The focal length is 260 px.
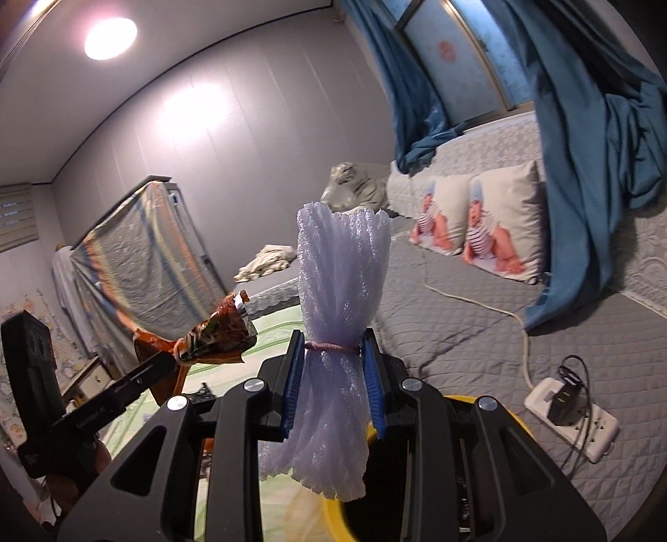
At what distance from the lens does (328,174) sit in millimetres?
2316

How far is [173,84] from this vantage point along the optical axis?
182.8cm

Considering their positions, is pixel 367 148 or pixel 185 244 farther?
pixel 367 148

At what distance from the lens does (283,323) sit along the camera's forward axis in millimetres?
722

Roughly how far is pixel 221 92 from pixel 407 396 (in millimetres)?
2890

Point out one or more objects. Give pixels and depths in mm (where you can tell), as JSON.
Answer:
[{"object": "snack bag", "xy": [217, 333], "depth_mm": 179}, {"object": "grey quilted mat", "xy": [479, 333], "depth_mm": 557}, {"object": "foam net", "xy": [342, 292]}]

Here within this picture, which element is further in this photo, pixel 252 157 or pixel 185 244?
pixel 252 157

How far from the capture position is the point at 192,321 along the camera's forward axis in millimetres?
2001

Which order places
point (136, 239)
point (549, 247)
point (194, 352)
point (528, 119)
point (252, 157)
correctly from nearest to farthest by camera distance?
point (194, 352), point (549, 247), point (528, 119), point (136, 239), point (252, 157)

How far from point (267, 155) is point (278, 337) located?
81.46 inches

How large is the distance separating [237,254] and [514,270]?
233.8 centimetres

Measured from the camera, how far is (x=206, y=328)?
176 millimetres

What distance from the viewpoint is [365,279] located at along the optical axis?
0.399ft

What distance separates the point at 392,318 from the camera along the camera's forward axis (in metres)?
0.783

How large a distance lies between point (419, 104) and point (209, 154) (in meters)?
1.956

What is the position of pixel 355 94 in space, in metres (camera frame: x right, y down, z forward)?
(0.225, -1.767, 2.118)

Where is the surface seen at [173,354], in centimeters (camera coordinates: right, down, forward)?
(-13.1, 6.9, 17.3)

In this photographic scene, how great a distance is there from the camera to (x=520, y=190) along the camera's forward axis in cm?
62.3
